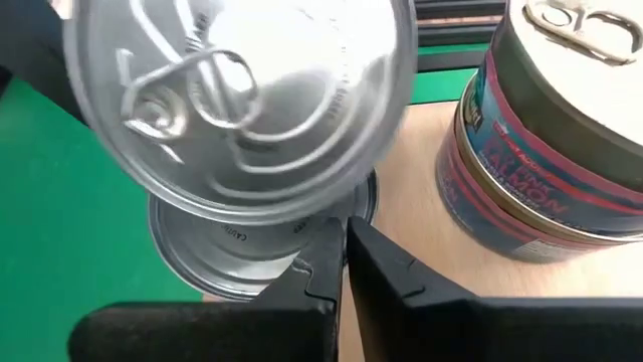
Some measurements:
So how far away from us is the surface at (x=145, y=290) in this picture, in centimetres? A rough figure will do. -> 28 centimetres.
For this image, determine the depth of the tilted tin at (x=241, y=101). Report lengths in centimetres. A rough figure will do. -> 9 centimetres.
What is the true 3D distance from the tilted tin at (x=241, y=101) to the surface at (x=454, y=238), in centimetres? A rough figure will do. -> 11 centimetres.
How do the surface at (x=445, y=68) and the surface at (x=529, y=249) compare, which is closer to the camera? -> The surface at (x=529, y=249).
Is the surface at (x=454, y=238) more in the foreground than the surface at (x=357, y=288)? -> No.
